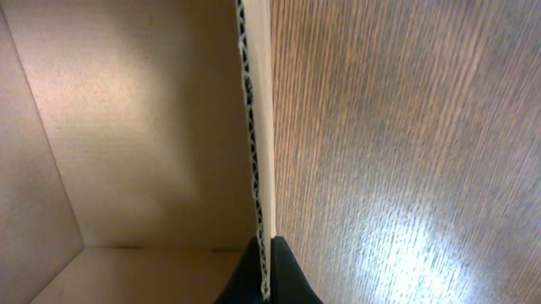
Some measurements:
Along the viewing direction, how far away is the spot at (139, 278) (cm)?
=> 17.6
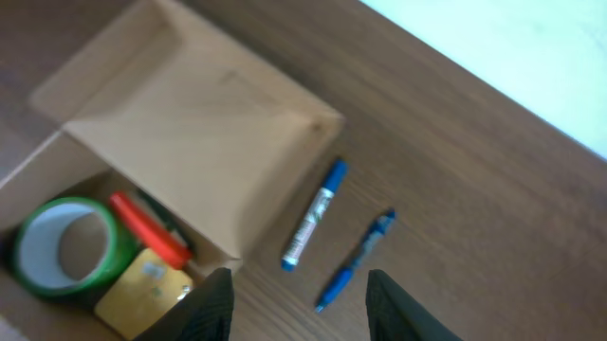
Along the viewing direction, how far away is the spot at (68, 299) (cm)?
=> 29.5
